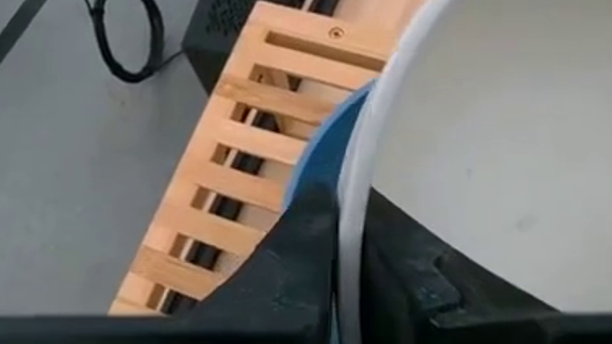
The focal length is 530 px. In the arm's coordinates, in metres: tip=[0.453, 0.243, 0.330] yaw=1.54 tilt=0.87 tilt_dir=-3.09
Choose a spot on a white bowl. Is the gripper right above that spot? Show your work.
White bowl: at (583, 129)
Spot straight below the gripper: (346, 207)
Error right in the image ≈ 0.066 m
Error up in the image ≈ 0.030 m
Image right, in the arm's axes = (cos(yaw), sin(yaw)) = (cos(1.54), sin(1.54)) = (0.031, 1.000)
Image up, in the arm's axes = (-sin(yaw), cos(yaw)) = (-1.000, 0.031)
Move = error right * image right + error up * image up = 0.066 * (0.031, 1.000) + 0.030 * (-1.000, 0.031) = (-0.028, 0.067) m
Goal = tip + move = (0.453, 0.243) + (-0.028, 0.067) = (0.425, 0.310) m
Distance to move = sqrt((-0.028)^2 + 0.067^2) = 0.073 m
Lined up (within 0.02 m)? 0.073 >= 0.02, so no
